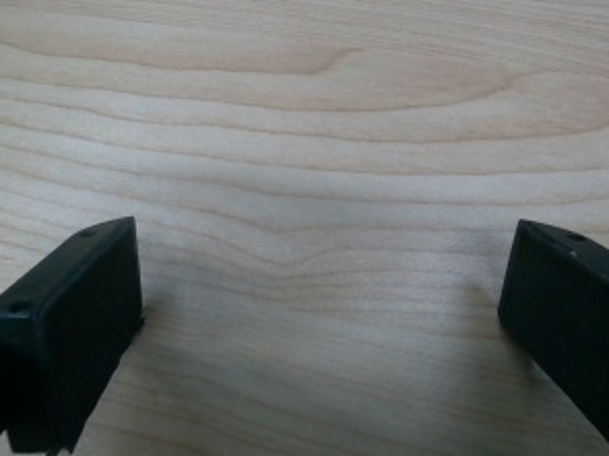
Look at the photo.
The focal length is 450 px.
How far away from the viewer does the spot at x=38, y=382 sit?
5.8 centimetres
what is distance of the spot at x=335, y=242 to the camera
10.9 centimetres
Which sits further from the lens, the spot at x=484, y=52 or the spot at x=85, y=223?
The spot at x=484, y=52
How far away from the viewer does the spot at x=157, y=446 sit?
8.7 centimetres
